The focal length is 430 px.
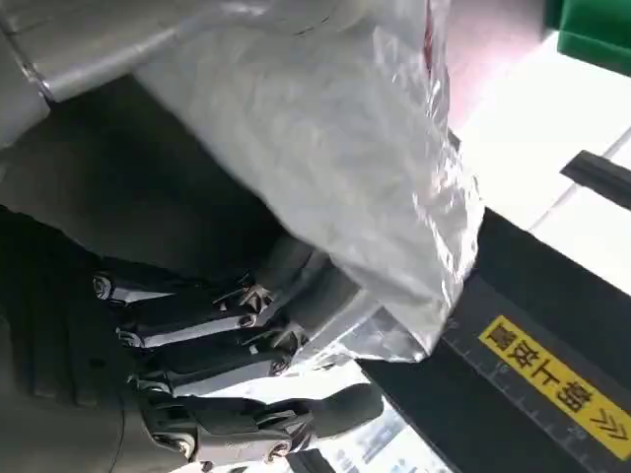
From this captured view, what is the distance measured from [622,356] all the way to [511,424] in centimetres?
7.5

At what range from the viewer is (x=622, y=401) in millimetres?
251

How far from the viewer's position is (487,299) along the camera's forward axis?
0.30 metres

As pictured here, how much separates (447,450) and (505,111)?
32.1 centimetres

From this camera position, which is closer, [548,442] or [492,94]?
[548,442]

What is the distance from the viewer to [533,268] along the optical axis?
0.965ft

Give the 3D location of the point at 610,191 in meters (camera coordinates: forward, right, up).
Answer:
(3.006, 1.976, 0.301)

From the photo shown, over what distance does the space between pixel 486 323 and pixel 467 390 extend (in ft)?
0.15

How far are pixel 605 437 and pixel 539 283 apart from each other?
92mm

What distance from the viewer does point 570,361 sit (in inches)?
10.51

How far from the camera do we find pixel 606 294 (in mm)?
274

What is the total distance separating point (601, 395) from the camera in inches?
10.04

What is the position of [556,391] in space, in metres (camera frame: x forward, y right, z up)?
(0.263, 0.143, -0.093)

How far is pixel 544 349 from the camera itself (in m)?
0.27

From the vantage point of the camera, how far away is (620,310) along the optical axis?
26.9 cm

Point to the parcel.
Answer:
(337, 149)
